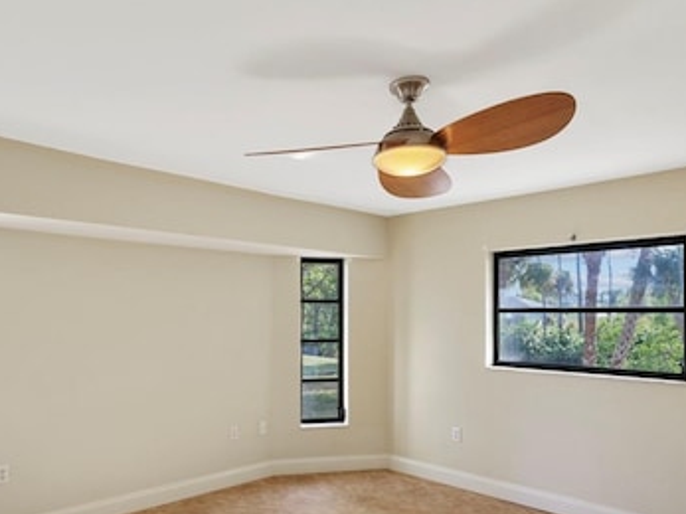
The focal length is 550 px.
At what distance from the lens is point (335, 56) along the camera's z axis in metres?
2.22

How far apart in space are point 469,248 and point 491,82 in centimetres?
263

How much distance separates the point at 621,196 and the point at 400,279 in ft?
6.36

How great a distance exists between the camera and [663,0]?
1.98m

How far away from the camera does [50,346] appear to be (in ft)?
11.9

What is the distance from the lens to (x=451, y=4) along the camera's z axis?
1926 mm

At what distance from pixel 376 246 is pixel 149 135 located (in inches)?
112

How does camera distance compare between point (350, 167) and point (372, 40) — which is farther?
point (350, 167)

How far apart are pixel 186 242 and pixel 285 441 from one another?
7.05 feet

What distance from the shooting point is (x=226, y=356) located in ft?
15.5

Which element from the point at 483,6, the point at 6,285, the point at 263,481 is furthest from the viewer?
the point at 263,481

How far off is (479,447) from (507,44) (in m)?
3.56

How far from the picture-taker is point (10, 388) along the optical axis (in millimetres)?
3381

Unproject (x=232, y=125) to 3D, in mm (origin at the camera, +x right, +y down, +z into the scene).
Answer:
(-586, -663, 2894)

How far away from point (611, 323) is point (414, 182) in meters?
2.39

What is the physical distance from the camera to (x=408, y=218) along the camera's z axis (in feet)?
17.9

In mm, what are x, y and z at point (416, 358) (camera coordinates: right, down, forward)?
(663, 984, 5266)

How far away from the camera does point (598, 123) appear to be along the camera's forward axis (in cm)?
309

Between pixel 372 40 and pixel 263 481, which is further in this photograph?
pixel 263 481

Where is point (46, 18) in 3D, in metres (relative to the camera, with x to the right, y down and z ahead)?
(-1.01, -0.80, 1.86)

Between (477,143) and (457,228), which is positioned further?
(457,228)

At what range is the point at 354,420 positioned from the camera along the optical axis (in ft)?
17.3

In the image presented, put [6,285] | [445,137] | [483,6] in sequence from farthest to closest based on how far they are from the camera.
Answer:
[6,285], [445,137], [483,6]
